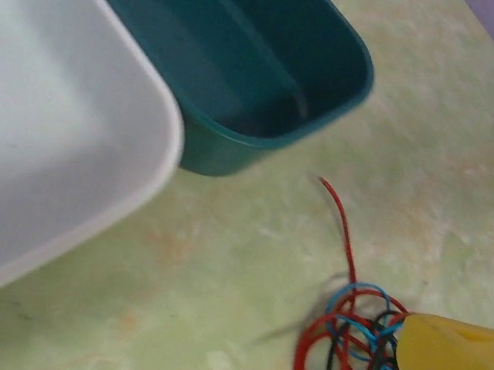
If the teal bin at pixel (260, 60) were picked up and set down at the white tray at pixel (19, 123), which way would it have moved across the image: left or right? Return JSON.
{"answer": "left"}
Where is the white tray at pixel (19, 123) vertically in the frame compared to the teal bin at pixel (260, 60), up or down? Return JSON.
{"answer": "down"}
